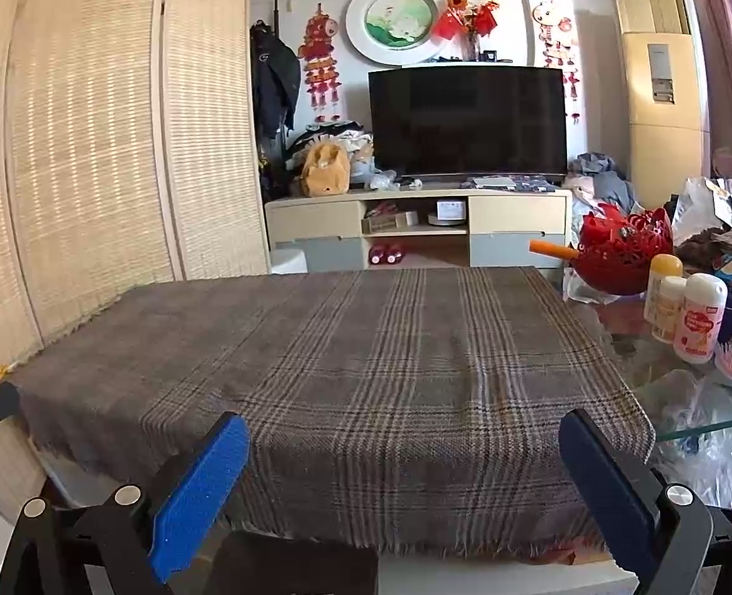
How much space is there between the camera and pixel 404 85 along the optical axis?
187.9 centimetres

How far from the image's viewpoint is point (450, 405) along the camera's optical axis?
1.173ft

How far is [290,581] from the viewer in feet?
1.35

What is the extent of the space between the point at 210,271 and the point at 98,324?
532 mm

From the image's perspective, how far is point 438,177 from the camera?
2.01 metres

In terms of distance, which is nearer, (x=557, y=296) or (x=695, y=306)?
(x=695, y=306)

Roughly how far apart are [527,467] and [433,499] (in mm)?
93

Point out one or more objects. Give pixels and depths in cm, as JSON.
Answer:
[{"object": "cloth", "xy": [358, 348], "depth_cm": 49.1}, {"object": "red basket", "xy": [623, 255], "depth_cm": 51.0}]

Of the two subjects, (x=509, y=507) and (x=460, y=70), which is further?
(x=460, y=70)

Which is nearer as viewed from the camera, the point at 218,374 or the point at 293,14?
the point at 218,374

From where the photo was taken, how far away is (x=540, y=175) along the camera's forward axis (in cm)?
188.2

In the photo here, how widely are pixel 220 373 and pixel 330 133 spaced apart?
1.86m

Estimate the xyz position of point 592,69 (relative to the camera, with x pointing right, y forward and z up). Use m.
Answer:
(1.306, 1.699, 1.384)

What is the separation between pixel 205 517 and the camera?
3.23 inches

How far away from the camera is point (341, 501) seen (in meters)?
0.34

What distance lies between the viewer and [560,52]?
5.641 feet

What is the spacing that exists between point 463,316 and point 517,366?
15.8 centimetres

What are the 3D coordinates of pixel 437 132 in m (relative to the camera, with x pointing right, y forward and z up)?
(0.374, 1.932, 0.899)
